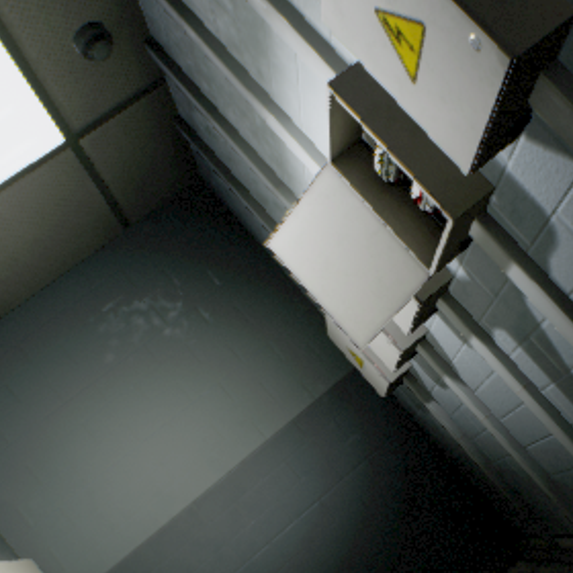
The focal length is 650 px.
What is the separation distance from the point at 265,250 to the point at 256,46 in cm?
215

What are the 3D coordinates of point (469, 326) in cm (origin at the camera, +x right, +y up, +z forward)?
(67, -15, 234)

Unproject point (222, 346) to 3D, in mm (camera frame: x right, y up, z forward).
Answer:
(-398, -426, 4371)

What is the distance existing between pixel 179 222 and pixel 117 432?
1.47 meters

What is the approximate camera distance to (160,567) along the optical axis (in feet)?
12.7

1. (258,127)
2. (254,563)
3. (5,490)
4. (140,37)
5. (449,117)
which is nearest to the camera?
(449,117)

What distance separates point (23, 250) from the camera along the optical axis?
417cm

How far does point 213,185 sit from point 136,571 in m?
2.51

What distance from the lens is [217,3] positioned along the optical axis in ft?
8.56

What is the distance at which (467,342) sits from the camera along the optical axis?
2540 millimetres

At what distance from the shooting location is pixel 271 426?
163 inches

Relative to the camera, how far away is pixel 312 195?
2.25 m

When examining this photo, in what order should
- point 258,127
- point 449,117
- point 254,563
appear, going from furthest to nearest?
point 254,563, point 258,127, point 449,117

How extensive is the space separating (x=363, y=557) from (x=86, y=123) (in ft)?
9.37

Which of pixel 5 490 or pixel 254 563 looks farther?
pixel 5 490

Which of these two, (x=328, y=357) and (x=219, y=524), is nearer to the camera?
(x=219, y=524)

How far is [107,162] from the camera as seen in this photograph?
161 inches

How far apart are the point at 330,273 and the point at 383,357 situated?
0.98m

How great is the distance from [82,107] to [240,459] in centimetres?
210

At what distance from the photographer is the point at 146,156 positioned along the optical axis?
427 cm

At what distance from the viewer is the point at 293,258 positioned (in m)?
2.31

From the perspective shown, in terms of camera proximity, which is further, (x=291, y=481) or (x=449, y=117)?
(x=291, y=481)

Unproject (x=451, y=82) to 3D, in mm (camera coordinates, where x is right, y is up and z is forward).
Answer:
(331, 386, 1341)
